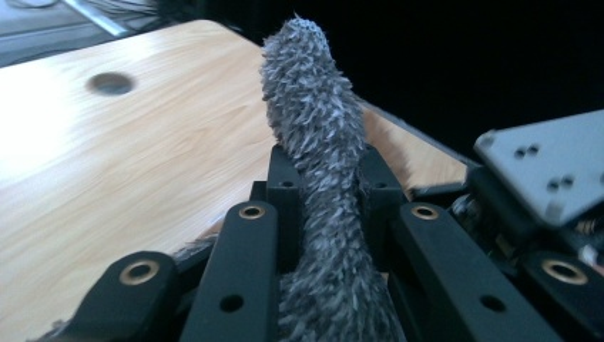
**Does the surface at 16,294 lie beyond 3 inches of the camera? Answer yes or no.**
Yes

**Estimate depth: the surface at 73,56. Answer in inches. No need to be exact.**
16 inches

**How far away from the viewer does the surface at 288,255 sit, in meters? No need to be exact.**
0.08 meters

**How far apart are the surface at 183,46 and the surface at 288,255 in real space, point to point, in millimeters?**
486 millimeters

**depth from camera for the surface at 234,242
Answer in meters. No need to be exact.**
0.07 meters

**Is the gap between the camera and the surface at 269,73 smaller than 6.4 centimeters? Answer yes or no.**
No

